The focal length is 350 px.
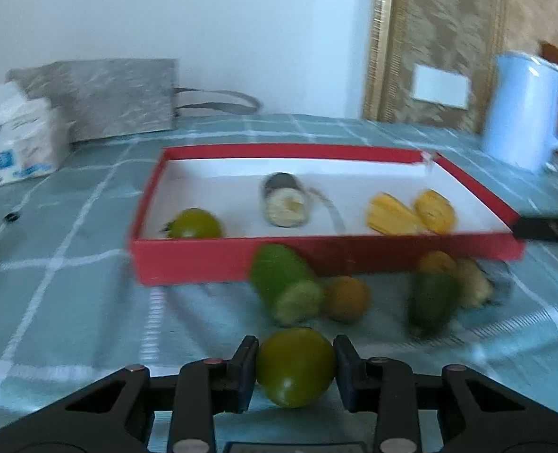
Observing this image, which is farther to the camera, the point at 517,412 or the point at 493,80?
the point at 493,80

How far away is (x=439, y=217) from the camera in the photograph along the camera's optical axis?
285 millimetres

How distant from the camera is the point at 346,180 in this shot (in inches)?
14.84

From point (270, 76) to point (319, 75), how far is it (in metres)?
0.12

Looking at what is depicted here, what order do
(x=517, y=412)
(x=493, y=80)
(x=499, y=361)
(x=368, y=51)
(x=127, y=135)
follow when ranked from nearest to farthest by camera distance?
(x=517, y=412), (x=499, y=361), (x=127, y=135), (x=368, y=51), (x=493, y=80)

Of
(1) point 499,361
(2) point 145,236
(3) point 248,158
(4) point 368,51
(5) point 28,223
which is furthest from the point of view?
(4) point 368,51

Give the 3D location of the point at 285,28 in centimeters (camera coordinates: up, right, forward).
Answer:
(46.8, 1.1, 73.7)

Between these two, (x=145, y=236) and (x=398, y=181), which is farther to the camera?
(x=398, y=181)

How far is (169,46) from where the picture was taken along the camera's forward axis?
70.6cm

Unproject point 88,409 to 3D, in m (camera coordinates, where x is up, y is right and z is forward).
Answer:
(-0.044, -0.049, 0.070)

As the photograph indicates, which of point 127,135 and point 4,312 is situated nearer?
point 4,312

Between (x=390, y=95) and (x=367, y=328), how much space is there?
2.341 ft

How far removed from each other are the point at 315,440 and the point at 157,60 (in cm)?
52.4

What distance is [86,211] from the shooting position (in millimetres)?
294

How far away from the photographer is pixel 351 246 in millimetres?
215

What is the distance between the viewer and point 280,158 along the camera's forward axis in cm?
37.7

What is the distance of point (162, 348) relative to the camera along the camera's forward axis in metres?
0.17

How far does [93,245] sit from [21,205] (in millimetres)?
146

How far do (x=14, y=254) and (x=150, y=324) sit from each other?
0.516ft

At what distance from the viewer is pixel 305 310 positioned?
0.598 ft

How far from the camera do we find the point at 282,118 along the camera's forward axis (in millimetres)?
645

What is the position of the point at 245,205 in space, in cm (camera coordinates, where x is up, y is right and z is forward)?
(1.8, -2.9, 30.8)

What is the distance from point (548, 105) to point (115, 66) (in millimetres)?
761
